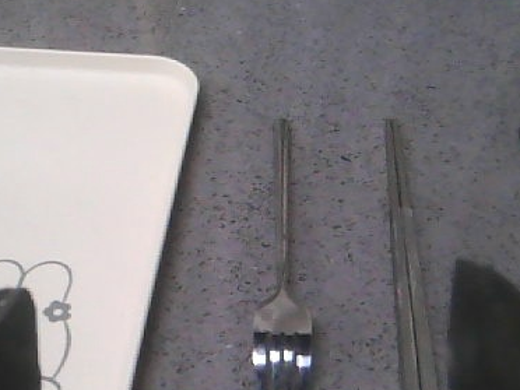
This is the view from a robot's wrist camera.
Does reaching the fork at (284,322) mean moving the hand left or right?
Options: right | left
right
How far ahead of the fingertips is the fork at (284,322), measured along the gripper's pointing direction?
Options: 0.149 metres | 0.404 metres | 0.245 metres
0.149 metres
